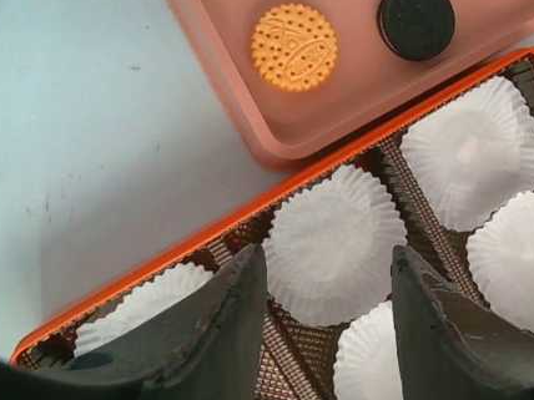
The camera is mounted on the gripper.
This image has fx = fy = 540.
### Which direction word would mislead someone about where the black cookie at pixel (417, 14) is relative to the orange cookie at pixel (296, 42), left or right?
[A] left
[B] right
A

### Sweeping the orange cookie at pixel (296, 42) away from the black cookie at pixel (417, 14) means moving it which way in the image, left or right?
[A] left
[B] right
A

